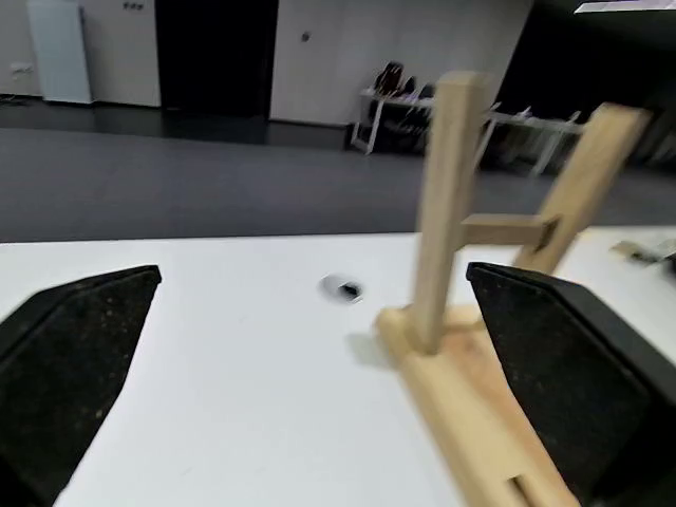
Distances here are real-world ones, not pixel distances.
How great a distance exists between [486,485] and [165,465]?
0.216 meters

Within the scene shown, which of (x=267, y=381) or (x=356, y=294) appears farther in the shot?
(x=356, y=294)

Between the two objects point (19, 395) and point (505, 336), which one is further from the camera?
point (505, 336)

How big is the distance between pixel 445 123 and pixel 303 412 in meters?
0.248

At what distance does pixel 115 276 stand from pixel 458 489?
0.260m

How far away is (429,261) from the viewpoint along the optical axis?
0.263 m

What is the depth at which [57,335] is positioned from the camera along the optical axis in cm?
6.0

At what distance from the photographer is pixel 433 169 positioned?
24.0 centimetres

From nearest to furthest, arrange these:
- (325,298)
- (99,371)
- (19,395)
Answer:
(19,395) < (99,371) < (325,298)

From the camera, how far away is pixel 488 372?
31.8 centimetres

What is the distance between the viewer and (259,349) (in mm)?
320

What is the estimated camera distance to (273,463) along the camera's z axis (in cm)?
22.5

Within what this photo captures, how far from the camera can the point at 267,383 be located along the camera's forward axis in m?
0.284

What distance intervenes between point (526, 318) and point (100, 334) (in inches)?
3.79

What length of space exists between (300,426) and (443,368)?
146 mm

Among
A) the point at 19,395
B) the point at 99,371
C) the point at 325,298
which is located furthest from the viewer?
the point at 325,298

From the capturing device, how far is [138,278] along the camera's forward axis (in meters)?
0.087

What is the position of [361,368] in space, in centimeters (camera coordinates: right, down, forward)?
(2.8, 10.4, 32.0)

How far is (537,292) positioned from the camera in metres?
0.069

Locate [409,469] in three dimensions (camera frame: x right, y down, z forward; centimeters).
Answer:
(5.6, 15.3, 24.0)

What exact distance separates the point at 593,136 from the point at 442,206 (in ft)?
0.472

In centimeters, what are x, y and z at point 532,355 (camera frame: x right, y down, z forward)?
(4.4, 2.0, 7.0)

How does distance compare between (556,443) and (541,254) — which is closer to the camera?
(556,443)
